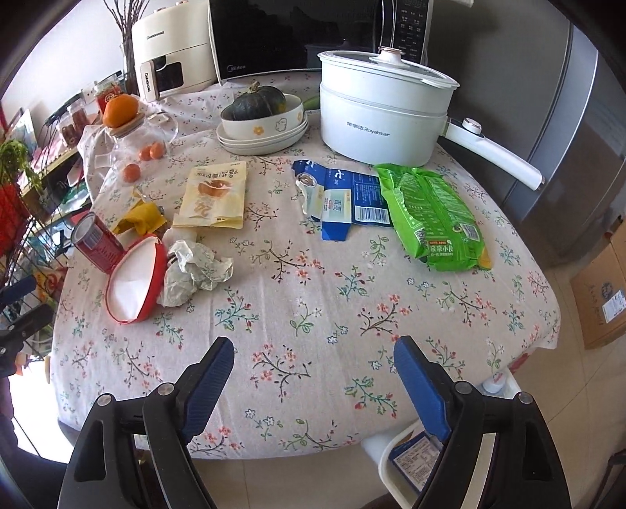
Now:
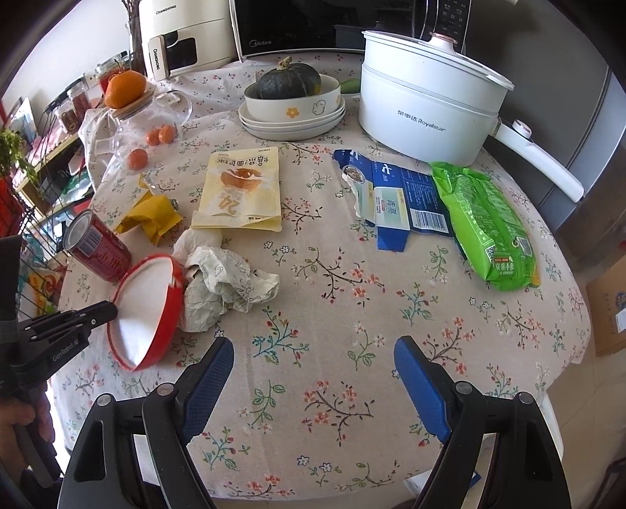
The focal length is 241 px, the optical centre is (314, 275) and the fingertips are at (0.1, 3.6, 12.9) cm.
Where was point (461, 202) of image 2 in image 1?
[397, 195]
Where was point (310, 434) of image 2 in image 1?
[256, 390]
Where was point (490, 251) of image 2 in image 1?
[419, 234]
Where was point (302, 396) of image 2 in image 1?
[251, 356]
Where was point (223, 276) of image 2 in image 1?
[190, 258]
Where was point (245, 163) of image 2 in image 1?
[219, 176]
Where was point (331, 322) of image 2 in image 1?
[278, 298]
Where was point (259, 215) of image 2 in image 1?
[226, 216]
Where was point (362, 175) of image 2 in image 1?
[314, 180]
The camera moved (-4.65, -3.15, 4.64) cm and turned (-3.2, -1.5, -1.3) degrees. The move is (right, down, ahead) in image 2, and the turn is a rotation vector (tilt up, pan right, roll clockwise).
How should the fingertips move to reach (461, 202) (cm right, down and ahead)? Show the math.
Match in image 1: (397, 195)
Lens distortion: too large to triangulate
Estimated depth ≈ 21.0 cm
Right of the camera ≈ 15.4 cm
Down from the camera ≈ -7.7 cm
Offset = (right, down, depth) - fingertips = (15.4, -7.7, 21.0) - (0.1, 3.6, 12.9) = (15.3, -11.3, 8.1) cm
Between the fingers? no
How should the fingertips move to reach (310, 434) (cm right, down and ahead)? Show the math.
Match in image 1: (256, 390)
Lens distortion: too large to triangulate
Estimated depth ≈ 15.8 cm
Right of the camera ≈ -0.3 cm
Down from the camera ≈ 12.3 cm
Offset = (right, down, depth) - fingertips = (-0.3, 12.3, 15.8) - (0.1, 3.6, 12.9) = (-0.4, 8.7, 2.9) cm
Between the fingers? no
